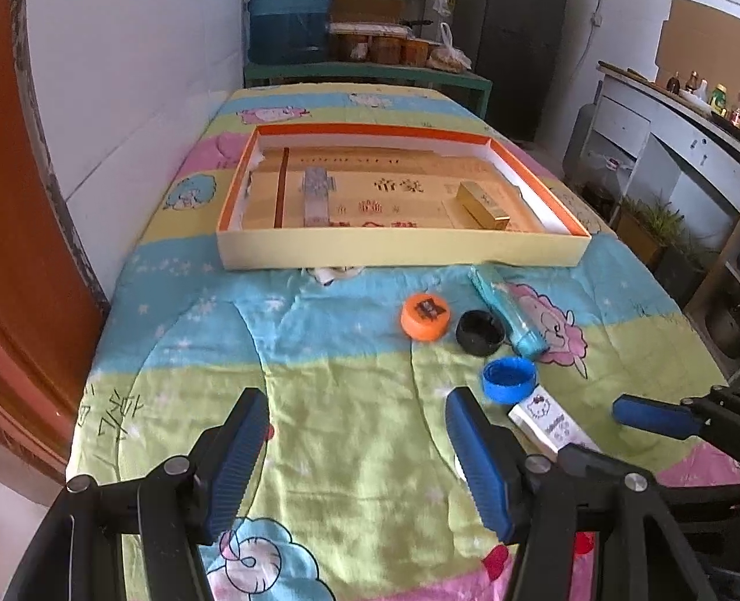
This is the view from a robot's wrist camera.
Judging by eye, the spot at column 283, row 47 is 0.86m from the camera.
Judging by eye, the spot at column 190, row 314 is 0.21m from the camera.
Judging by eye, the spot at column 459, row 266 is 0.26m from the camera.
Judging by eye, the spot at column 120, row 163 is 0.23m from the camera.
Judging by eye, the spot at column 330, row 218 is 0.29m from the camera.
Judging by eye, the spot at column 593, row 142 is 1.28m from the camera.
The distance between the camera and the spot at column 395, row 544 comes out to 0.13m.
